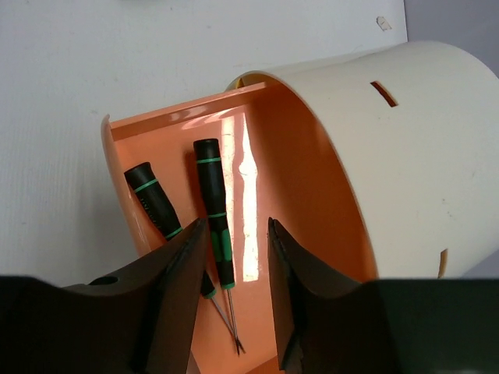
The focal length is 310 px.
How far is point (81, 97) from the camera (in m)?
0.35
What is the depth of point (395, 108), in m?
0.19
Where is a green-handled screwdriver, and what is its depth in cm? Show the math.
Pixel: (207, 149)
Edges: (205, 139), (234, 335)
Span in pixels = sqrt((234 - 205)^2 + (335 - 139)^2) = 198 px
Actual span ≈ 13.7 cm
Distance = focal length * actual span / span in pixels = 310 * 13.7 / 198 = 21.4 cm
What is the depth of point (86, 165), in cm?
35.1
